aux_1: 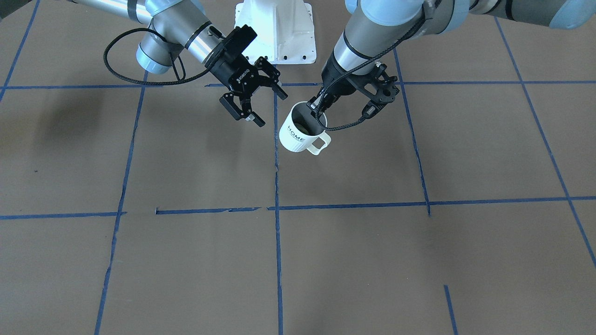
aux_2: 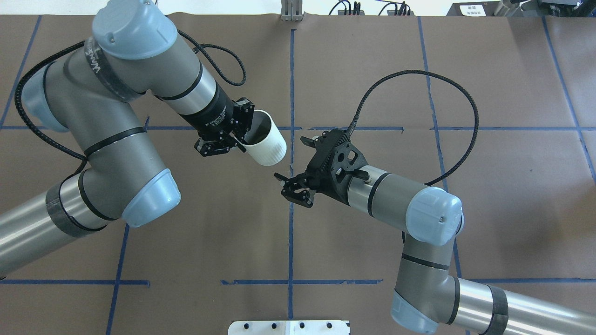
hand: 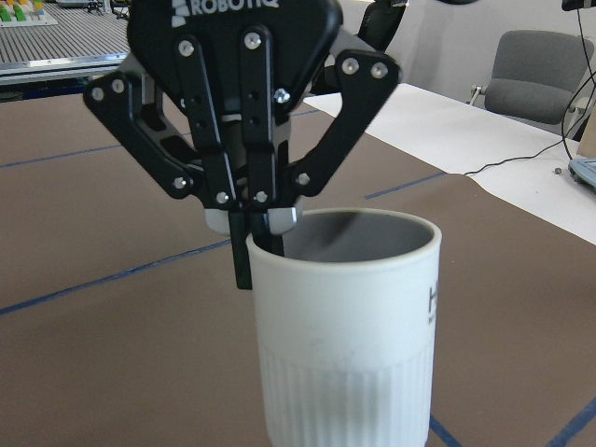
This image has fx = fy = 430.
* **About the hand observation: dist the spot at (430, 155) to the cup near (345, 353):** 100.9 cm
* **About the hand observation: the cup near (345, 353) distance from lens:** 16.3 cm
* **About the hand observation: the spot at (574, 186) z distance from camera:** 98.0 cm
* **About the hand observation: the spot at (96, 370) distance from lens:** 40.3 cm
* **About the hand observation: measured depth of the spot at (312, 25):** 16.1 cm
